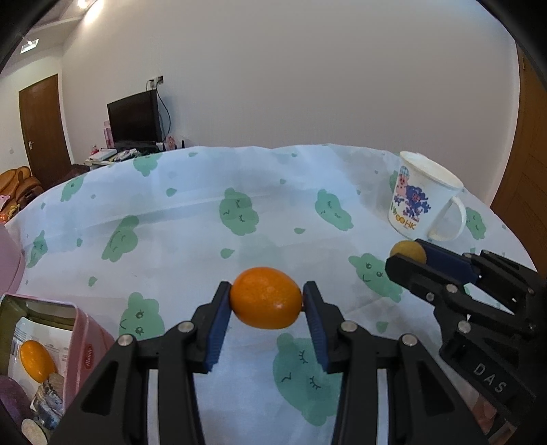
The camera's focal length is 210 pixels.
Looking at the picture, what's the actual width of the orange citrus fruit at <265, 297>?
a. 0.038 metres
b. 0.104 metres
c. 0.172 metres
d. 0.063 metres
a
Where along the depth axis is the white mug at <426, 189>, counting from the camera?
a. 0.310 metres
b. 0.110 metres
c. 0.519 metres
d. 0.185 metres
d
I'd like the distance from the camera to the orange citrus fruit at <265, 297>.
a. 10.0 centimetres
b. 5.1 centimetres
a
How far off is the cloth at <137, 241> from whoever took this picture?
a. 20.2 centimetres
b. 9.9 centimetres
a
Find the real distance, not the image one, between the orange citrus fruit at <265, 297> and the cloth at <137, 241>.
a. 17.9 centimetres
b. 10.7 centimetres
a
